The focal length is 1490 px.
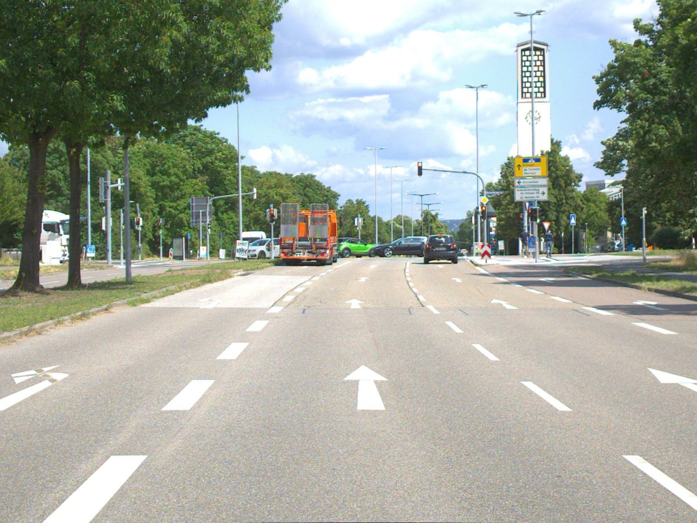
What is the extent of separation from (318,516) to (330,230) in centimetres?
6800

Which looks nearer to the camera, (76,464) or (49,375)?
(76,464)

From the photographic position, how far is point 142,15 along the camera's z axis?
125 ft

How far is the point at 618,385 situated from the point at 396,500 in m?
8.06

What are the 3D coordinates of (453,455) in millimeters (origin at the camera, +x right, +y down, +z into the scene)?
(749, 1374, 10638)

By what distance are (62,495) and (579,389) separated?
7.91 meters

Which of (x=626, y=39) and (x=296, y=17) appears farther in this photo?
(x=626, y=39)

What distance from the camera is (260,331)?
80.8ft

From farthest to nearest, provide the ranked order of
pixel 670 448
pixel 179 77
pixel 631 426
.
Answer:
1. pixel 179 77
2. pixel 631 426
3. pixel 670 448

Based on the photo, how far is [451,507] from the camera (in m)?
8.49

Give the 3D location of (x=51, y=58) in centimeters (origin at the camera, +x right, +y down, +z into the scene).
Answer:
(-680, -461, 3418)

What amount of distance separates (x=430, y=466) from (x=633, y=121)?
6142cm

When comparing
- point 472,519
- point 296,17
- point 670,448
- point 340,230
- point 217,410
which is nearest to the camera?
point 472,519

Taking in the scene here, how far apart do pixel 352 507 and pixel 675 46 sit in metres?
51.9

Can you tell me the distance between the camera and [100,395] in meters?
14.7

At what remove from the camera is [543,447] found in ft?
36.5

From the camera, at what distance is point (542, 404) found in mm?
14081

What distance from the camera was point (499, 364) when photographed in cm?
1884

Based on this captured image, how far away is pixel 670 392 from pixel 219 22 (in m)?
24.1

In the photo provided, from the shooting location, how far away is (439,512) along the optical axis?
8.34 metres

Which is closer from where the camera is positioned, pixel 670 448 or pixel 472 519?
pixel 472 519

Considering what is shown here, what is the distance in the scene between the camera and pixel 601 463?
404 inches

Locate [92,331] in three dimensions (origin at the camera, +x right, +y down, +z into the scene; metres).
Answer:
(-4.21, 1.15, 24.55)
